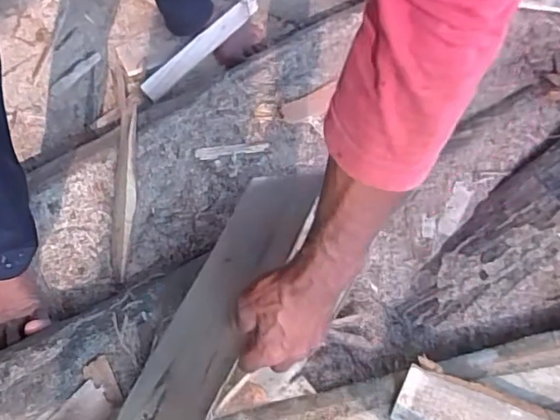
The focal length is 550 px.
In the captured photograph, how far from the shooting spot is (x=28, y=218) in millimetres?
669

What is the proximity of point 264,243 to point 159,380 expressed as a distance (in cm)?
19.2

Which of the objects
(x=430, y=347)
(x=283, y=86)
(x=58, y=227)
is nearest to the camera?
(x=430, y=347)

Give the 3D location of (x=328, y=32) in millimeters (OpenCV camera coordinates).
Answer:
(77, -300, 1020)

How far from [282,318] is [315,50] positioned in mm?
631

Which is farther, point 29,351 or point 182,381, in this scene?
point 29,351

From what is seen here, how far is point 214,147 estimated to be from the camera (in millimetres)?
869

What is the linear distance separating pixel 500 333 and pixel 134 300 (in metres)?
0.44

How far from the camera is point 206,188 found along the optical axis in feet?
2.72

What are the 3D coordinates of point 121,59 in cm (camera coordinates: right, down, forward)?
(-32.3, -29.5, 112.0)

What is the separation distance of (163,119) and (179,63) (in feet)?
0.70

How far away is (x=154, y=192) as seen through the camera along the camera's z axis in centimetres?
82.4

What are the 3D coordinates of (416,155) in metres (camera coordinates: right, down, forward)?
(0.085, -0.033, 0.371)

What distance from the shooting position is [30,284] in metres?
0.72

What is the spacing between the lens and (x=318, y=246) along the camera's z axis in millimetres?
434

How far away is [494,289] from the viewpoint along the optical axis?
2.252 ft

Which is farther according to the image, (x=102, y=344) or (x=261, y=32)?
(x=261, y=32)

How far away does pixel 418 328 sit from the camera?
0.67 m

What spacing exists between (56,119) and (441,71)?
0.92 meters

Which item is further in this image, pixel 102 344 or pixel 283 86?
pixel 283 86

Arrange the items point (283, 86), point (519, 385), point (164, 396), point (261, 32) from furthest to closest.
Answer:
point (261, 32) > point (283, 86) > point (519, 385) > point (164, 396)

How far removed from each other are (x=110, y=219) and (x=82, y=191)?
0.218ft

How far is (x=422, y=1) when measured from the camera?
31.4cm
